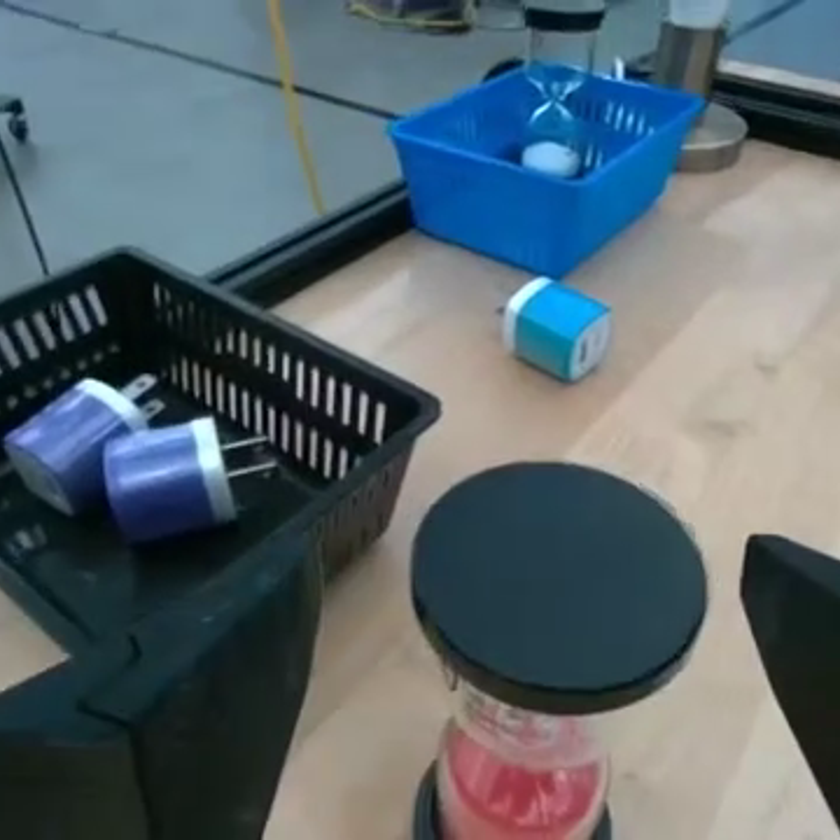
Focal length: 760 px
Query: To centre the red-sand hourglass by trimming the frame, which side should I trim, right or left?
Result: left
Query: If the gripper traveled in a straight line from the camera to each object, which trip would be longer, the small blue block at 558,327 or the red-sand hourglass?
Result: the small blue block
Query: If the small blue block at 558,327 were slid sideways to the farther side edge of the photo, which edge would it reach, right or left?
Result: left
Query: If the photo is cropped starting at the lower edge, would the small blue block at 558,327 be removed before the red-sand hourglass?
Result: no
Query: A gripper starting at the camera moves straight at a fixed speed. Which of the small blue block at 558,327 or the red-sand hourglass takes more time to reach?
Result: the small blue block
